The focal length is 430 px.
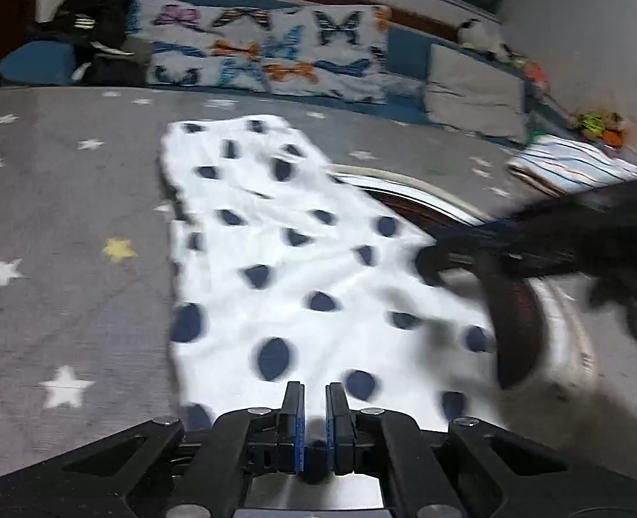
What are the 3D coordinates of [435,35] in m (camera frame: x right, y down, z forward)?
(0.673, -1.303, 2.207)

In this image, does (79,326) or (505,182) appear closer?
(79,326)

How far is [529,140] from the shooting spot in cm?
202.4

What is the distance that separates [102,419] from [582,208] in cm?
22.9

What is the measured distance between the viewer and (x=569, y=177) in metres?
0.549

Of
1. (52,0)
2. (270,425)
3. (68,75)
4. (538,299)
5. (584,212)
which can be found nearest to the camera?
(270,425)

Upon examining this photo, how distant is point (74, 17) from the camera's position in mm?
1213

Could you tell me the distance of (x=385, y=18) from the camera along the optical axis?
70.04 inches

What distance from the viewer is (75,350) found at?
195mm

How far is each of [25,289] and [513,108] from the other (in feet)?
7.849

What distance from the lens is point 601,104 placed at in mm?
1910

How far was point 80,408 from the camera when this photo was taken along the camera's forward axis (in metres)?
0.172

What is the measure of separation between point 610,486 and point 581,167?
0.646 metres

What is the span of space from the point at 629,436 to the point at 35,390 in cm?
37.5

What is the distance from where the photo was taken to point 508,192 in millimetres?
525

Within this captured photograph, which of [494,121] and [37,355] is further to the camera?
[494,121]

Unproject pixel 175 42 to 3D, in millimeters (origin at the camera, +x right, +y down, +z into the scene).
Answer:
(-581, -904, 1557)

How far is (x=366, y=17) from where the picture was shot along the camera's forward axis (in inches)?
69.12

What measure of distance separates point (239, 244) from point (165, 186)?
10.7cm

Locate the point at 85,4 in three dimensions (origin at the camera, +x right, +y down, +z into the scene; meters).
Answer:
(-0.982, -1.109, 1.419)

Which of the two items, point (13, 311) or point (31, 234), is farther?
point (31, 234)

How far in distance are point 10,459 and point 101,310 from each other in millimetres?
102

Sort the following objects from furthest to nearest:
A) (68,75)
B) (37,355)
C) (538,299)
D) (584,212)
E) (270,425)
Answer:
(68,75) > (538,299) > (37,355) > (584,212) > (270,425)
